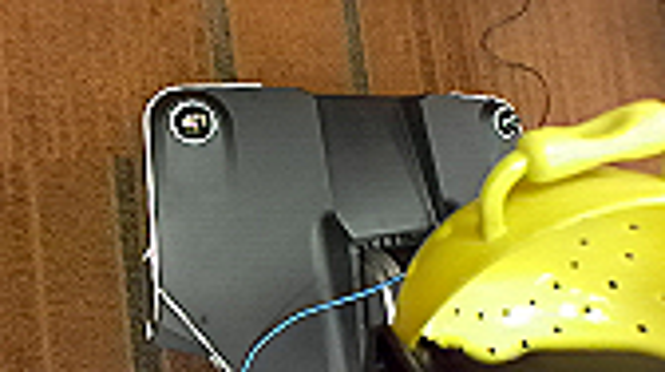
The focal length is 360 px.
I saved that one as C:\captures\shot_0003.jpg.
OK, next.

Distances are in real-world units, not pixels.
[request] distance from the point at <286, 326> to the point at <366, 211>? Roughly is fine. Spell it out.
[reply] Two hundred five millimetres
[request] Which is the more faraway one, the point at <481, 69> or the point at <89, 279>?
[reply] The point at <481, 69>
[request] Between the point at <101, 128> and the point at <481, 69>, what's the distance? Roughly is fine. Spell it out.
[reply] One thousand millimetres
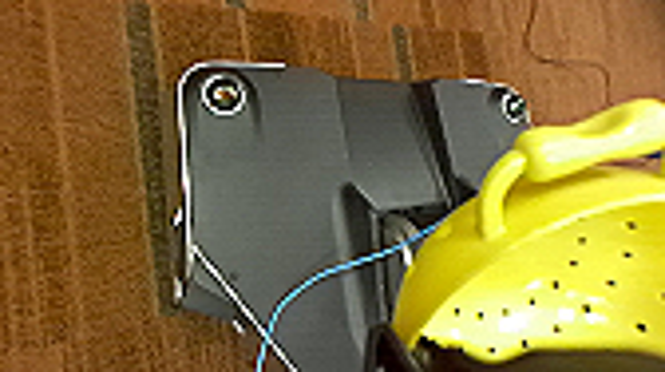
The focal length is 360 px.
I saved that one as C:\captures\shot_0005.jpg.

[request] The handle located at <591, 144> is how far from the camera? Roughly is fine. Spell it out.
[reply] One hundred twenty-three millimetres
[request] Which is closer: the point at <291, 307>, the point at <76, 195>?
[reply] The point at <291, 307>
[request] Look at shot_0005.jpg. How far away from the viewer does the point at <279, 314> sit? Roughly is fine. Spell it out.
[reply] Four hundred thirty-one millimetres
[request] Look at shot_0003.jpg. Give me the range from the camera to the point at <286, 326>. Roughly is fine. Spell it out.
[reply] Four hundred twenty-six millimetres
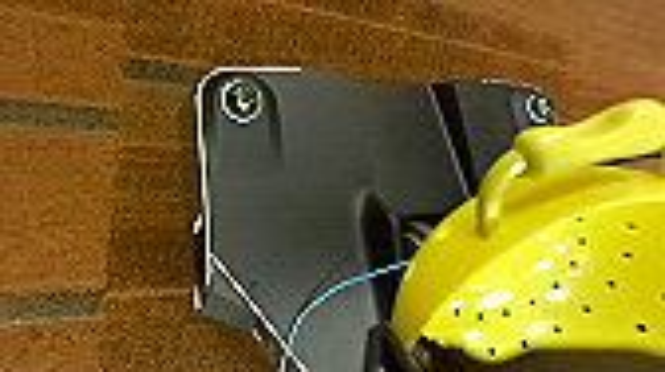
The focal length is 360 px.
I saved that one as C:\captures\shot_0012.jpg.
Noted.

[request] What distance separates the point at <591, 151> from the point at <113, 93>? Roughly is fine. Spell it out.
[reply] Seven hundred sixty-three millimetres
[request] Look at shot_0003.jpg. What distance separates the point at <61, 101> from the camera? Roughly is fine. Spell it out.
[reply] Six hundred thirty-five millimetres
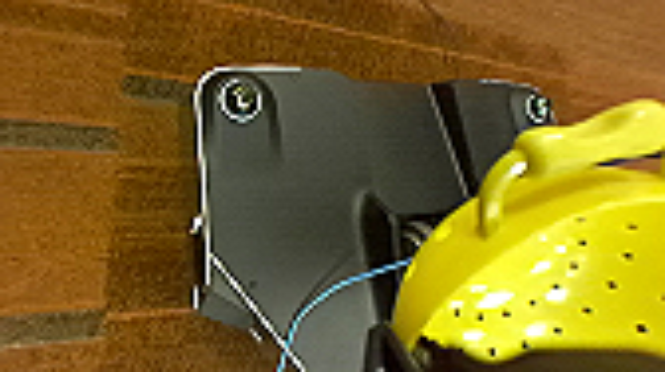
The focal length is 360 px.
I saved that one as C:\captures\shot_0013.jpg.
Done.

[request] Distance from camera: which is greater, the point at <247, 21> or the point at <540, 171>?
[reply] The point at <247, 21>
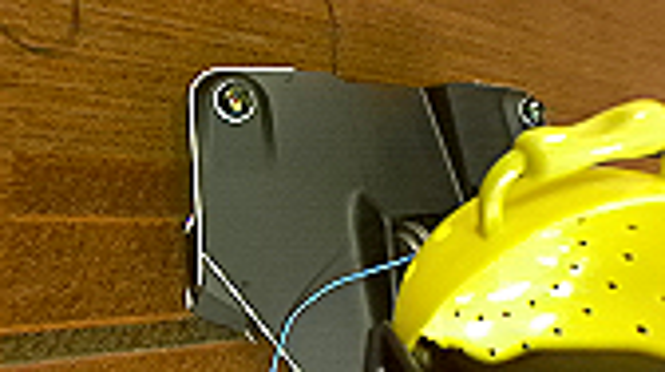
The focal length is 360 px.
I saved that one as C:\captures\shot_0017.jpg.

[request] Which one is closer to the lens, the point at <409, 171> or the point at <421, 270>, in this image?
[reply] The point at <421, 270>
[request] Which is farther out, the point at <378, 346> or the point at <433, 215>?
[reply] The point at <433, 215>
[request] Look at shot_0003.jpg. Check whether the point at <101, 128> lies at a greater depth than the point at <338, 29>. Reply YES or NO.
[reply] NO
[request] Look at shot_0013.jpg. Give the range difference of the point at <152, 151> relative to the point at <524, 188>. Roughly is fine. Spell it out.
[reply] Five hundred thirty-one millimetres
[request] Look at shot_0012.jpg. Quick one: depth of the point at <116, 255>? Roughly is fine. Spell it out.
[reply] Six hundred forty-four millimetres
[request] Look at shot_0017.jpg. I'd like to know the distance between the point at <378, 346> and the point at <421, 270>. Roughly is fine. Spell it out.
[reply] Forty-three millimetres
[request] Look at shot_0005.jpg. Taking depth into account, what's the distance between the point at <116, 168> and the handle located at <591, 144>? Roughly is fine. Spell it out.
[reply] Seven hundred thirty-two millimetres
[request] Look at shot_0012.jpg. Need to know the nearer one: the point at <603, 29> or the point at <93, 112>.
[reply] The point at <93, 112>
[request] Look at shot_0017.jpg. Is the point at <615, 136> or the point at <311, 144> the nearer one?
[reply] The point at <615, 136>
